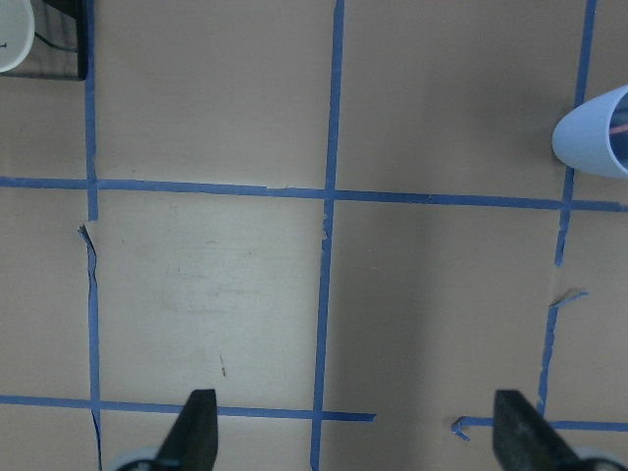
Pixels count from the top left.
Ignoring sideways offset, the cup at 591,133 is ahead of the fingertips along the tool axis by 22.7 cm.
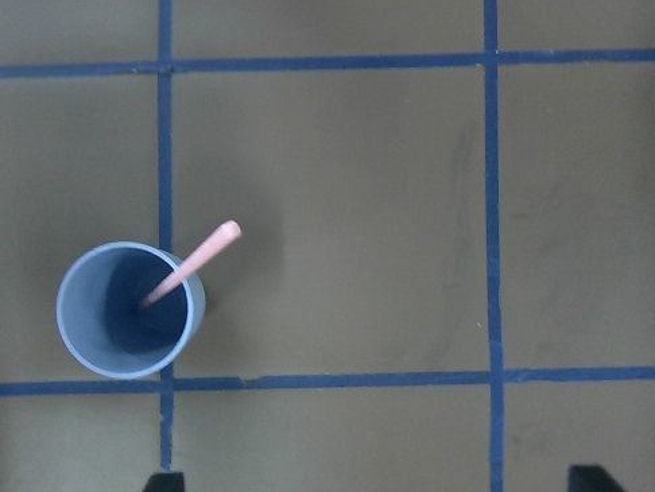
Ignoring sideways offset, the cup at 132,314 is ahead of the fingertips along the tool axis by 30.4 cm.
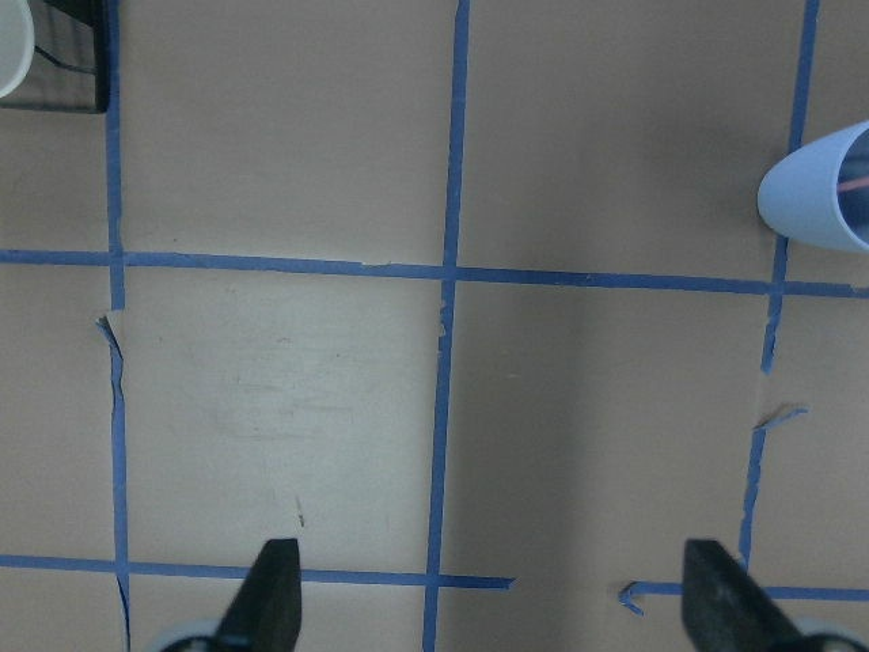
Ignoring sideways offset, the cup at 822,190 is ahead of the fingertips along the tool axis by 21.5 cm.
